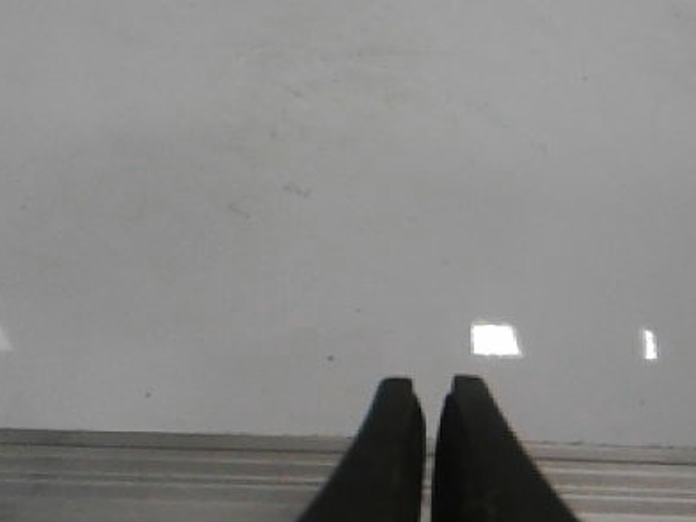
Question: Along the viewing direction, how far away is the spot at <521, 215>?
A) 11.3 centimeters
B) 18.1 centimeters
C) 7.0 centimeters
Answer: B

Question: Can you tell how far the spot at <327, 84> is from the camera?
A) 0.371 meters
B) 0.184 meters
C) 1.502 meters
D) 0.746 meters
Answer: B

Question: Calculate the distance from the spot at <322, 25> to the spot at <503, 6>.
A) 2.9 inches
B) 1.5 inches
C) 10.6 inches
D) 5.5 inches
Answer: B

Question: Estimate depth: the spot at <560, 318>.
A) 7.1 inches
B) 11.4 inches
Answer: A

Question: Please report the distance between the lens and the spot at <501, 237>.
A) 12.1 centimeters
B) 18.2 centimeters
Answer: B

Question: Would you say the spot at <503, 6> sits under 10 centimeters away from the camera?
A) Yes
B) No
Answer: B

